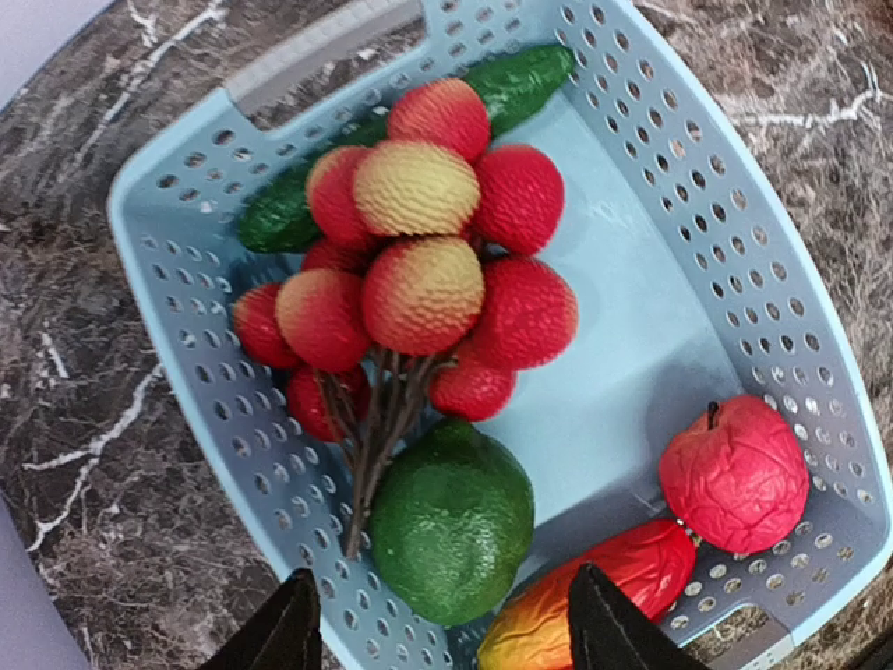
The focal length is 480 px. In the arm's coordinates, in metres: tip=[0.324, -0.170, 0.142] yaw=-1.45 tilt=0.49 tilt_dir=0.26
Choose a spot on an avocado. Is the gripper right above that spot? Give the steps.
Avocado: at (451, 524)
Going straight down, the gripper lands at: (459, 506)
Gap right in the image: about -0.003 m
Gap up in the image: about -0.006 m
Image right, in the arm's axes = (cos(yaw), sin(yaw)) = (cos(-1.45), sin(-1.45)) = (0.121, -0.993)
Image up, in the arm's axes = (-sin(yaw), cos(yaw)) = (0.993, 0.121)
Move = gap right * image right + gap up * image up = -0.003 * (0.121, -0.993) + (-0.006) * (0.993, 0.121) = (-0.006, 0.002) m
Target = tip + move = (0.324, -0.170) + (-0.006, 0.002) = (0.318, -0.168) m
Length of the move = sqrt((-0.006)^2 + 0.002^2) = 0.006 m
Lined up (within 0.02 m)? 0.006 < 0.02, so yes
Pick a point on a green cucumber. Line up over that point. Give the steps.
Green cucumber: at (512, 84)
Going straight down, the gripper lands at: (459, 506)
Gap right in the image: about 0.027 m
Gap up in the image: about 0.167 m
Image right, in the arm's axes = (cos(yaw), sin(yaw)) = (cos(-1.45), sin(-1.45)) = (0.121, -0.993)
Image up, in the arm's axes = (-sin(yaw), cos(yaw)) = (0.993, 0.121)
Move = gap right * image right + gap up * image up = 0.027 * (0.121, -0.993) + 0.167 * (0.993, 0.121) = (0.169, -0.007) m
Target = tip + move = (0.324, -0.170) + (0.169, -0.007) = (0.493, -0.177) m
Length of the move = sqrt(0.169^2 + (-0.007)^2) = 0.169 m
Lined up to begin with (within 0.02 m)? 0.169 >= 0.02, so no
